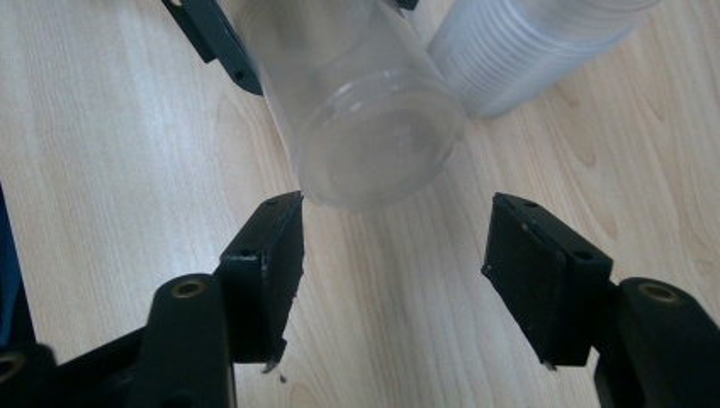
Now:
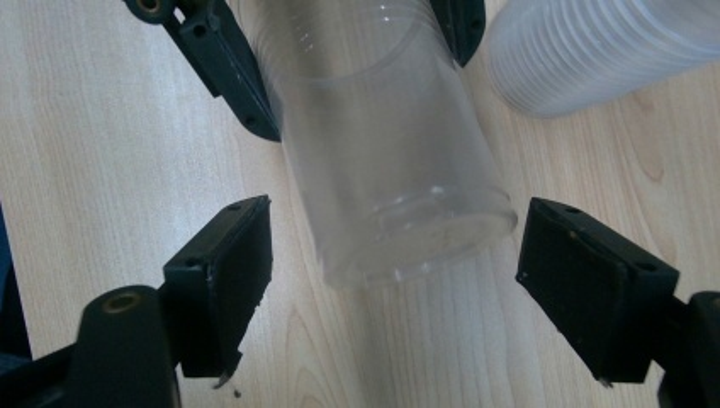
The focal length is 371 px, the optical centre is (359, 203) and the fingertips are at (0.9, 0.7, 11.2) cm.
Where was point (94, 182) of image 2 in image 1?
[94, 205]
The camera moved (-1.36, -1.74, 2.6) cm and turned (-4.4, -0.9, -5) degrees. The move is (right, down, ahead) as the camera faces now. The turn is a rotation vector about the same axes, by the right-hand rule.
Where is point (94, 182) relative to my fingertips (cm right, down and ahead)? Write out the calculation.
In image 1: (94, 205)
Lens distortion: small
Corrected for the turn = (94, 205) rotated by (4.4, 0.9, 5) degrees = (103, 154)
Disparity in y = 154 - 182 = -28 px
Pixels from centre = 154 - 203 = -49 px
Depth = (focal length · move down - pixels from centre · move ahead) / disparity = (371 · (-1.74) - (-49) · 2.6) / (-28) = (-645.54 - (-127.4)) / (-28) = -518.14 / (-28) = 18.5 cm
Right of the camera ≈ -13.4 cm
Down from the camera ≈ -1.0 cm
Offset = (right, down, depth) - fingertips = (-13.4, -1.0, 18.5) - (0.9, 0.7, 11.2) = (-14.3, -1.7, 7.3) cm
Between the fingers? no
